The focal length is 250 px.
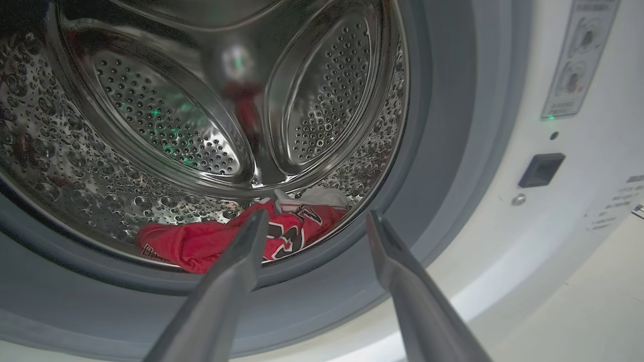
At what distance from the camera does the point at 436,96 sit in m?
0.118

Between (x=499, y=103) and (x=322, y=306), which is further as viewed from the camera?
(x=322, y=306)

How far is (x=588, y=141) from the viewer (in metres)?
0.126

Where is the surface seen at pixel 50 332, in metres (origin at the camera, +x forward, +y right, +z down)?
(0.142, -0.169, 0.098)

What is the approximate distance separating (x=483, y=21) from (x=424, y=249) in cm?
12.3

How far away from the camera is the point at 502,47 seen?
0.290 feet

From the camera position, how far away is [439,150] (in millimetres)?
128

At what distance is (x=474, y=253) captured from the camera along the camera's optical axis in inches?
6.79

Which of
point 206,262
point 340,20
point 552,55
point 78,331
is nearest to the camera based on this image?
point 552,55

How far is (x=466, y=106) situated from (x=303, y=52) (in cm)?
29.8

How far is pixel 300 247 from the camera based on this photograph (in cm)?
23.4

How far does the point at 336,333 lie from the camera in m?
0.210

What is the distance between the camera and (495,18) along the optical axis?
82 mm

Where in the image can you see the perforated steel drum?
[166, 126]

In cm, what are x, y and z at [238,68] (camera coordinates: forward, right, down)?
(35.0, -11.8, -15.2)

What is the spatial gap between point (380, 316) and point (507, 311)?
0.113m

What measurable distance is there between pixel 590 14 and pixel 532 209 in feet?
0.360

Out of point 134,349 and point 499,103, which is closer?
point 499,103
